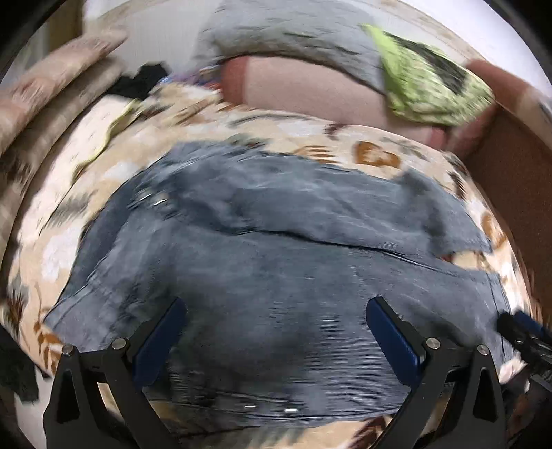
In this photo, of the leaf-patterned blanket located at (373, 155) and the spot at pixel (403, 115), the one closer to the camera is the leaf-patterned blanket located at (373, 155).
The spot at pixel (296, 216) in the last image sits 8.6in from the camera.
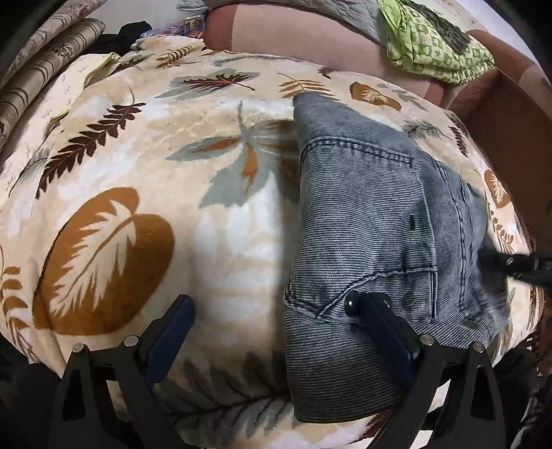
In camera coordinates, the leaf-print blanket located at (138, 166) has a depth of 6.0in.
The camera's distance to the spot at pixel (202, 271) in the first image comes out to 7.0in.
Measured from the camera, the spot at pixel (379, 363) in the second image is 2.9in away.
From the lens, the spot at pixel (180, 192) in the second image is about 5.7in away.
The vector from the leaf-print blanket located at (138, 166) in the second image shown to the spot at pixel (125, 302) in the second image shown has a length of 4.7in.
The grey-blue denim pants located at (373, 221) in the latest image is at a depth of 4.3in.
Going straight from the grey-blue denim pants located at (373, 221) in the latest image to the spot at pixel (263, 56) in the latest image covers 19.4in.
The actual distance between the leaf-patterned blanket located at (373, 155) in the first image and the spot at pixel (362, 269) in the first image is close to 11.8in.
